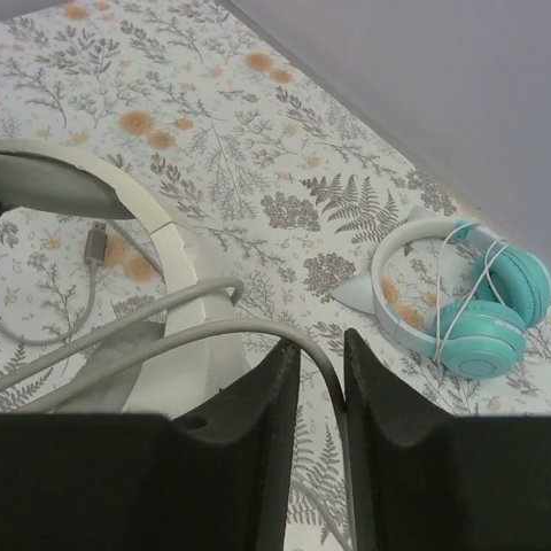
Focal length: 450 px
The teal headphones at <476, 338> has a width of 16.8 cm.
